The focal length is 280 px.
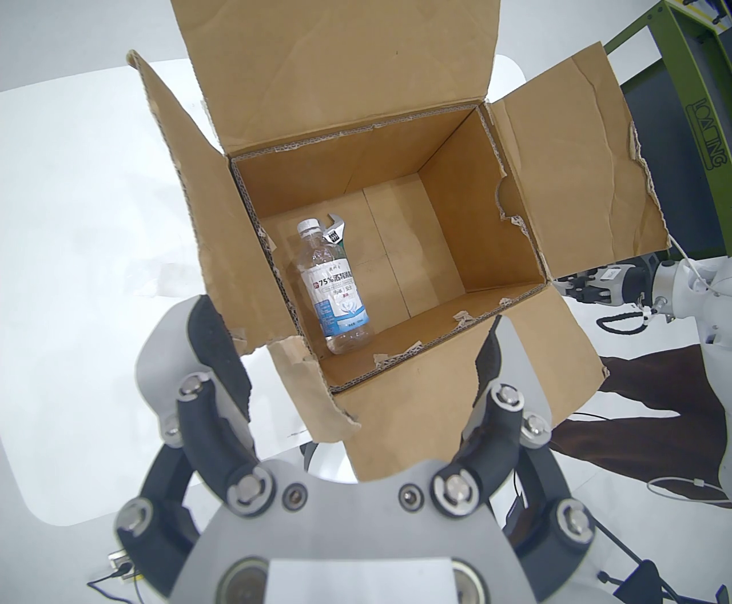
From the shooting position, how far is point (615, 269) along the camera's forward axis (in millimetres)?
397

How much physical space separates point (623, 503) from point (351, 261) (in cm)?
219.1

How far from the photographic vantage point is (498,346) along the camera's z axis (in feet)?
0.338

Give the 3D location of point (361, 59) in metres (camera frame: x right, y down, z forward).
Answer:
(0.005, -0.215, 0.230)

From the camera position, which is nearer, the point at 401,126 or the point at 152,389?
the point at 152,389

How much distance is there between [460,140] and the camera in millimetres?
355

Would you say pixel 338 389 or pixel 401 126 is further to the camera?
pixel 401 126

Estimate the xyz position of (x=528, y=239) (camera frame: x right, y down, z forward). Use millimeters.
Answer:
(211, -78, 327)

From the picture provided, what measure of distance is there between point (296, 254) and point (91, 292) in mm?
266

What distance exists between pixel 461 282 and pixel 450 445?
0.303m

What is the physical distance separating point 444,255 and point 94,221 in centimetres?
51.2

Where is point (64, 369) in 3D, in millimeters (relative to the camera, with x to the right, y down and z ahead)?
(-364, 82, 317)

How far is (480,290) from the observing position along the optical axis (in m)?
0.441

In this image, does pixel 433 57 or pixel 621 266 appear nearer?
pixel 433 57

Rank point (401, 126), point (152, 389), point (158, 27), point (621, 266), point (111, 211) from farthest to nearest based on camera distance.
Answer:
1. point (158, 27)
2. point (621, 266)
3. point (111, 211)
4. point (401, 126)
5. point (152, 389)

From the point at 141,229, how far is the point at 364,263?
0.312 metres

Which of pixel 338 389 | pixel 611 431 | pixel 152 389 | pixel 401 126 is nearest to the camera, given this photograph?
pixel 152 389

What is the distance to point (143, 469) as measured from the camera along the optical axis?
333 mm

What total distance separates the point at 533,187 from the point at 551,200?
2.5 centimetres

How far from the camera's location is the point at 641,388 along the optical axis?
0.735 meters

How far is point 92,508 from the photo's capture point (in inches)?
12.31

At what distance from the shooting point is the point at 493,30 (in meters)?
0.259

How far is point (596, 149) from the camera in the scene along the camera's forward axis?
0.246 metres
